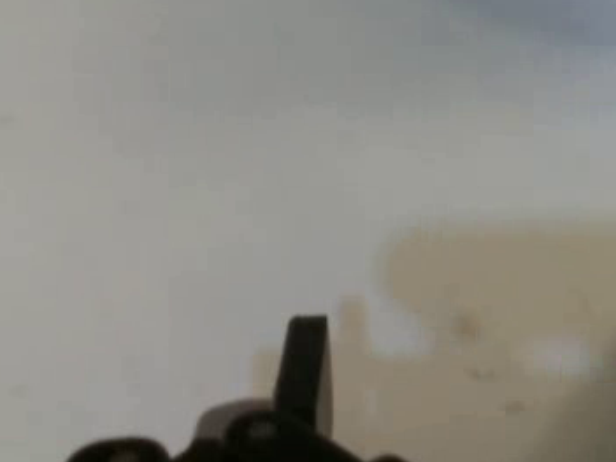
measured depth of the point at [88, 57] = 33 cm
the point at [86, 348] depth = 35 cm
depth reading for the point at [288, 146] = 32 cm
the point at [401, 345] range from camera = 31 cm
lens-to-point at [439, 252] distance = 31 cm
